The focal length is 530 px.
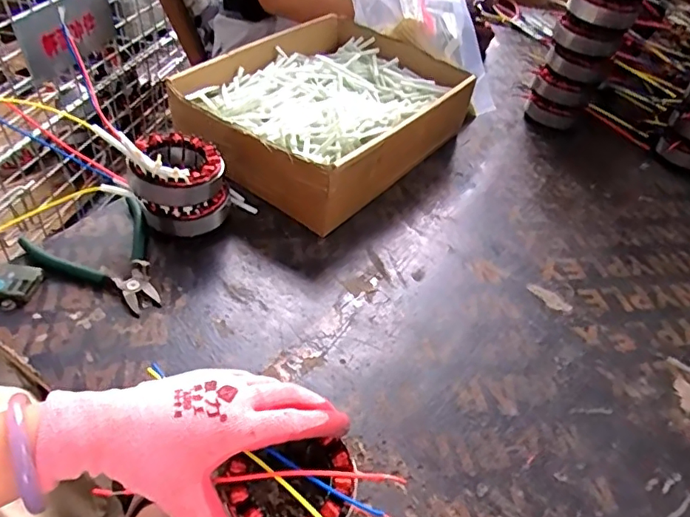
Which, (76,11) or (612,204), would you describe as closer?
(612,204)

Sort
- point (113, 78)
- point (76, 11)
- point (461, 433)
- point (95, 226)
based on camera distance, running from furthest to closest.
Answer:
1. point (113, 78)
2. point (76, 11)
3. point (95, 226)
4. point (461, 433)

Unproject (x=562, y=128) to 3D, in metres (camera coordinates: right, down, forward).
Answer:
(0.318, -0.191, 0.767)

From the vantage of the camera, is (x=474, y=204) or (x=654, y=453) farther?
(x=474, y=204)

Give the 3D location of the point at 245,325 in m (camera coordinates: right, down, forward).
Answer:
(-0.089, 0.059, 0.471)

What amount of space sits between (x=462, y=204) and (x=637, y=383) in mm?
265

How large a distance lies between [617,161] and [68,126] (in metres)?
1.03

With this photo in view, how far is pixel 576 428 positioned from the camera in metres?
0.43

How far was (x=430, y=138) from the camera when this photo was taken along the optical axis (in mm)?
645

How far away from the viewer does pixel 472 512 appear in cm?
37.7

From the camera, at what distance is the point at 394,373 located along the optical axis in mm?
453

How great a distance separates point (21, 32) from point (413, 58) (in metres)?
0.72

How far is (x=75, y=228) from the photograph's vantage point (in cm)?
52.6

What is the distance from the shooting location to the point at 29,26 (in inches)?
36.39

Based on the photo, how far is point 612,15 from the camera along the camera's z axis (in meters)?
0.64

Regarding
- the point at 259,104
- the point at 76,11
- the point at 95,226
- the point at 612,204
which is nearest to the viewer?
the point at 95,226

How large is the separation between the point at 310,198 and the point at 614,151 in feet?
1.59

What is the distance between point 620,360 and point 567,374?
0.06 metres

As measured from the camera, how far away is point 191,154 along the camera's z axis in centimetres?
53.3

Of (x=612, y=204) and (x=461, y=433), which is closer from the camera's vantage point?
(x=461, y=433)

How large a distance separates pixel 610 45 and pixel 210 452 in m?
0.68

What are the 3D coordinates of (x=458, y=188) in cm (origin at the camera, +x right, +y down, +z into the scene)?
(14.0, -8.6, 64.5)

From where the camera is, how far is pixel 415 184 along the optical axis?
25.24 inches
